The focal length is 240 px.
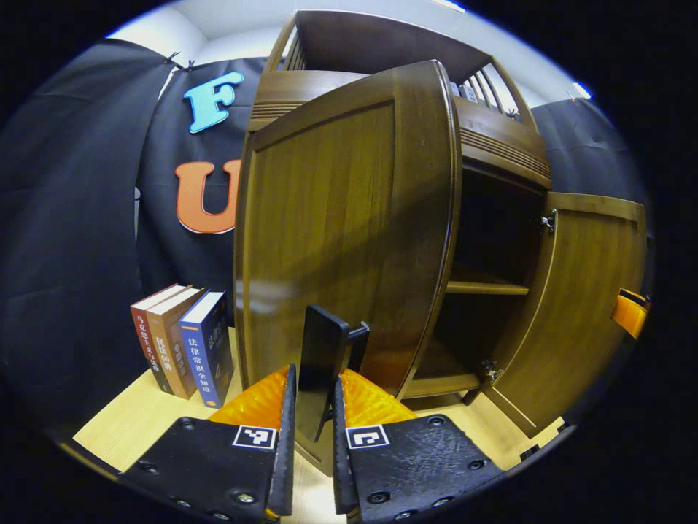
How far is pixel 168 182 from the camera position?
55.5 cm

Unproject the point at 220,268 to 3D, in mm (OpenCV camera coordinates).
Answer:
(-415, 23, 676)

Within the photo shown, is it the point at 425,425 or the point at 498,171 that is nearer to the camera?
the point at 425,425

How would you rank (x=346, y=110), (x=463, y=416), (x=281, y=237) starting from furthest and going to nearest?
(x=463, y=416), (x=281, y=237), (x=346, y=110)

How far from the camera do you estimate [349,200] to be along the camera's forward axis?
0.144m

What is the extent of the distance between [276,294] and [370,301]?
4.36 inches

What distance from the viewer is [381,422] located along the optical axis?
0.238 ft

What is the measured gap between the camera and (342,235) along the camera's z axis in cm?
14.9

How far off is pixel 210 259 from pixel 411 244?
72.6 centimetres

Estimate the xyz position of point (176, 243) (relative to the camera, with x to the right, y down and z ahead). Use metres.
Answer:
(-0.570, -0.073, 0.623)

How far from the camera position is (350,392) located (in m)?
0.099

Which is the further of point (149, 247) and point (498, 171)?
point (149, 247)

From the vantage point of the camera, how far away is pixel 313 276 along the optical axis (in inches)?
6.78

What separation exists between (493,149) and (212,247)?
0.780 meters

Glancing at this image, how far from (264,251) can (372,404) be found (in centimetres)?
19.0

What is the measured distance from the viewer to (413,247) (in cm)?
11.6

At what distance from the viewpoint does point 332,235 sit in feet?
0.511
